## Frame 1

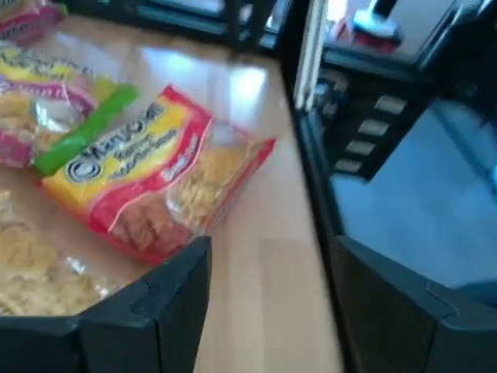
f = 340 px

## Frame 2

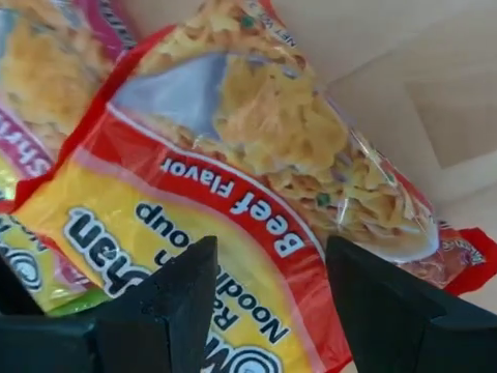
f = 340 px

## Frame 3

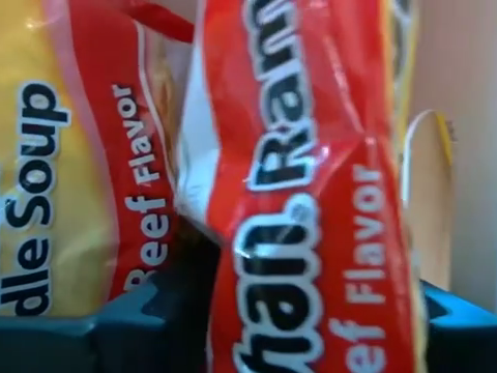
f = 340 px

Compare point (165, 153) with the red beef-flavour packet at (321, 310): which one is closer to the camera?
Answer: The red beef-flavour packet at (321, 310)
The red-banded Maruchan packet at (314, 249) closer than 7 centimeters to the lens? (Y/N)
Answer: Y
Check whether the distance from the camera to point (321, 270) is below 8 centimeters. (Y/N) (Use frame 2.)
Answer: N
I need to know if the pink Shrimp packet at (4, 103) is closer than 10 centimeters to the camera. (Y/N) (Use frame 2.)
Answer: N
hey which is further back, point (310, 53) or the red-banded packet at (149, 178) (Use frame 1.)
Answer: Point (310, 53)
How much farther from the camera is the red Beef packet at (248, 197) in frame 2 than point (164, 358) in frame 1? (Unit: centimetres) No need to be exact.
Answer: 5 centimeters
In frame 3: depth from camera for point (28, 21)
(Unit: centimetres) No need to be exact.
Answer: Around 7 centimeters
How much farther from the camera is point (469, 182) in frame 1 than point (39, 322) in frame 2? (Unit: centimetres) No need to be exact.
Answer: 195 centimeters
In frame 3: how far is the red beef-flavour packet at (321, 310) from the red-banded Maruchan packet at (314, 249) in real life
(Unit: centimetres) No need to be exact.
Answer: Around 1 centimeter
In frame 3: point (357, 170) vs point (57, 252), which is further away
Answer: Point (57, 252)
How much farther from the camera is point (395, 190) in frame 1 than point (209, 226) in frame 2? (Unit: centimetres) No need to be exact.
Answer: 162 centimeters
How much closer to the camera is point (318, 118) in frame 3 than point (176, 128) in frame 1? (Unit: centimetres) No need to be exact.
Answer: 21 centimeters
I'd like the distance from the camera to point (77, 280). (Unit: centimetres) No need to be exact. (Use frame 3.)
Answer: Around 8 centimeters
